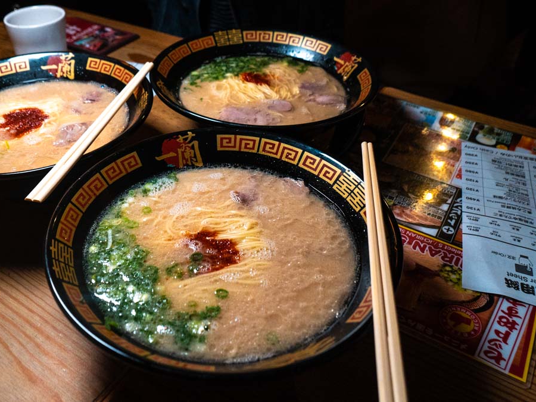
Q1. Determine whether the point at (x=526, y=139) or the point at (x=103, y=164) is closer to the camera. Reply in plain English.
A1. Of the point at (x=103, y=164) and the point at (x=526, y=139), the one nearer the lens is the point at (x=103, y=164).

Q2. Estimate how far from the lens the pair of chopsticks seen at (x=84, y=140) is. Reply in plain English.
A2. Looking through the camera, the pair of chopsticks seen at (x=84, y=140) is about 344 millimetres away.

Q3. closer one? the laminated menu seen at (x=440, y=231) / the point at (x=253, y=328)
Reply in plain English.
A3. Looking at the laminated menu seen at (x=440, y=231) and the point at (x=253, y=328), the camera sits closer to the point at (x=253, y=328).

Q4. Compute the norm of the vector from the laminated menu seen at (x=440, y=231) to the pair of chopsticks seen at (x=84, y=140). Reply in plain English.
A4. Going straight from the laminated menu seen at (x=440, y=231) to the pair of chopsticks seen at (x=84, y=140) covers 263 millimetres.

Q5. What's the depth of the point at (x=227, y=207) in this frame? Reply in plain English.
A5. The point at (x=227, y=207) has a depth from the camera of 351 millimetres.

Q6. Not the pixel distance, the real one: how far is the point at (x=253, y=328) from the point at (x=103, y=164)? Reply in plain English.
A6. Taking depth into account, the point at (x=253, y=328) and the point at (x=103, y=164) are 144 millimetres apart.

